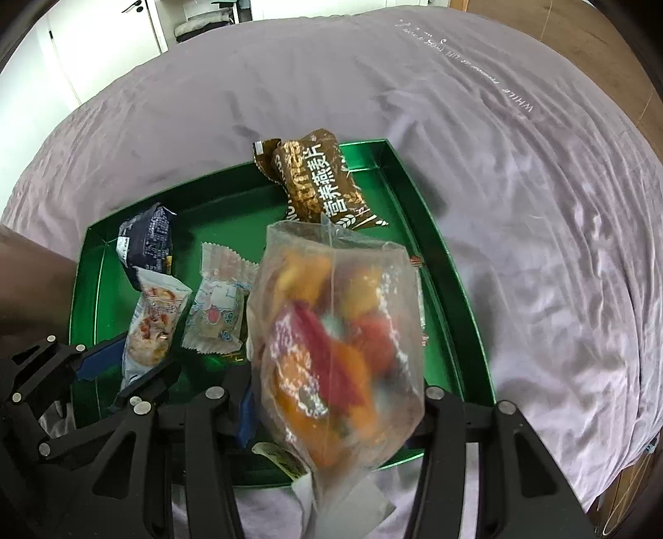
Question: Could you work out the distance between the small white candy packet at pixel (x=219, y=307) and the dark blue packet at pixel (x=145, y=245)? (in cm)
Answer: 8.3

Question: Is the spot at pixel (x=450, y=173) or is the brown oat packet at pixel (x=323, y=186) the farther one from the camera?
Answer: spot at pixel (x=450, y=173)

Question: How far from the camera would you say the green tray at pixel (x=451, y=285) is? (in cm)
Answer: 14.5

